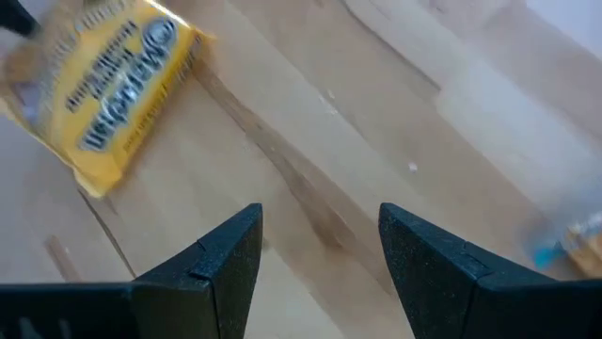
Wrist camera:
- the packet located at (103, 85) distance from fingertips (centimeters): 18
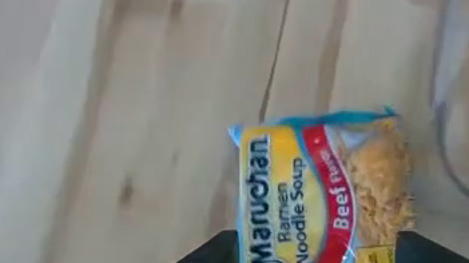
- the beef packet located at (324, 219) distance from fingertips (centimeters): 15
